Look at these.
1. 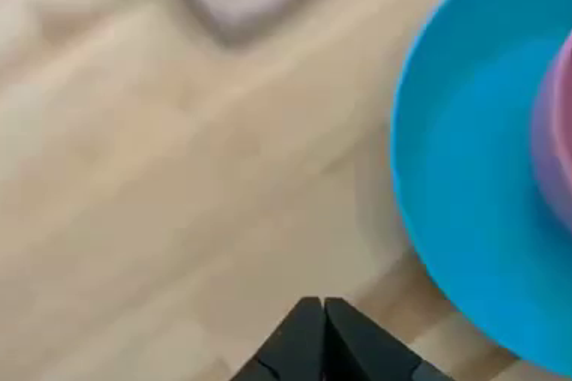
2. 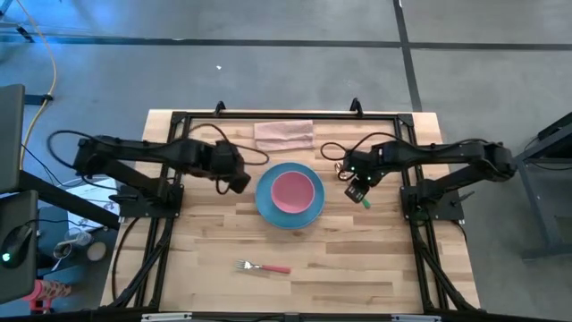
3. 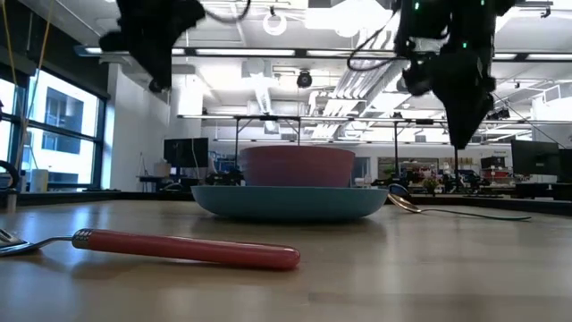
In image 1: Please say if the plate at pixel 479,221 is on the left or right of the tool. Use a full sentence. The plate at pixel 479,221 lies to the gripper's right.
